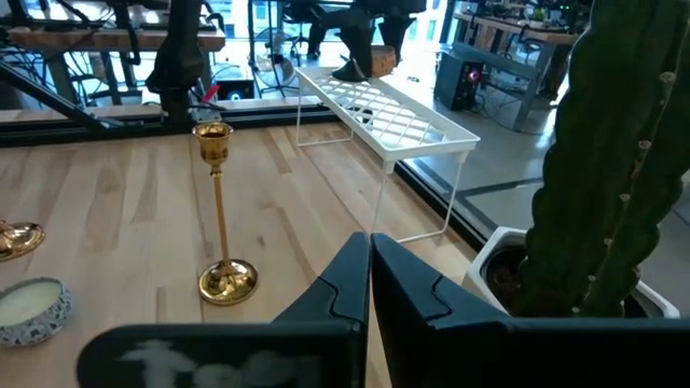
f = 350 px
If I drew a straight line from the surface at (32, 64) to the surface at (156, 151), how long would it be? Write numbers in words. one hundred thirty-four centimetres
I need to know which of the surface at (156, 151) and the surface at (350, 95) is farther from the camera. the surface at (156, 151)
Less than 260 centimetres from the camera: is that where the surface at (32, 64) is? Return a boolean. true
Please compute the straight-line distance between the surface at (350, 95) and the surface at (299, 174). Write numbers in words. seventeen centimetres
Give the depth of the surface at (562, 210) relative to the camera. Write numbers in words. twenty-two centimetres
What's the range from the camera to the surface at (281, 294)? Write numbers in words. forty centimetres
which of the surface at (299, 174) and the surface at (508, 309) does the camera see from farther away the surface at (299, 174)
